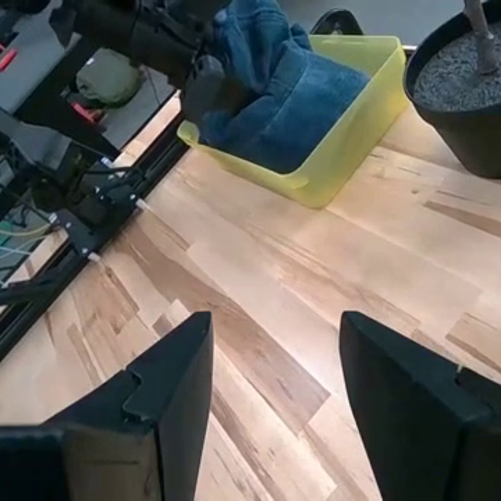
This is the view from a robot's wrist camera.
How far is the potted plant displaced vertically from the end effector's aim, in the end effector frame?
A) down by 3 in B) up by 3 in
B
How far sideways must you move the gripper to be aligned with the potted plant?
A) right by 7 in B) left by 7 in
A
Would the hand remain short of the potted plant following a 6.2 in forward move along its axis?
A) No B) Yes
B
